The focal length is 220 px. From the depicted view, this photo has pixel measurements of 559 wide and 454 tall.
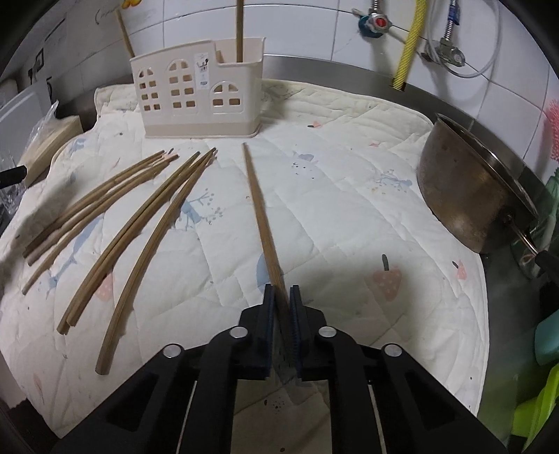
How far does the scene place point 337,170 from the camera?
22.9cm

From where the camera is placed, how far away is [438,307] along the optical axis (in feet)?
0.42

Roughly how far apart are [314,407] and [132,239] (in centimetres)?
18.0

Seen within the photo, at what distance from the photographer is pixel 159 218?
0.17 metres

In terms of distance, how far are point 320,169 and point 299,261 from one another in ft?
0.41

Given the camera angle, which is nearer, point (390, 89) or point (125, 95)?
point (390, 89)

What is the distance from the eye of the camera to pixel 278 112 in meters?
0.32

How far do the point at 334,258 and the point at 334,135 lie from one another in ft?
0.74

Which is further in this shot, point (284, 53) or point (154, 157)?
point (284, 53)

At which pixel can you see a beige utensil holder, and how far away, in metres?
[198, 94], 0.219 metres

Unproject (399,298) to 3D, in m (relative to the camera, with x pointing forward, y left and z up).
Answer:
(0.133, -0.087, -0.044)

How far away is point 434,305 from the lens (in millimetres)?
129

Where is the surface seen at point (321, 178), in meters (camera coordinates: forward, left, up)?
(0.217, -0.045, 0.062)

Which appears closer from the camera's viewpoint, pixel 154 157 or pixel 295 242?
pixel 295 242

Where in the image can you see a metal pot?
[468, 188]

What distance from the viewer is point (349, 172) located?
22.9 centimetres

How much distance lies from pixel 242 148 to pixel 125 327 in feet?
0.75

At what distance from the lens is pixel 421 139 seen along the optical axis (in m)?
0.29

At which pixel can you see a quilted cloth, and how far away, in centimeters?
(349,217), 18.2 centimeters

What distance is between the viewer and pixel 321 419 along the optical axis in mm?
84
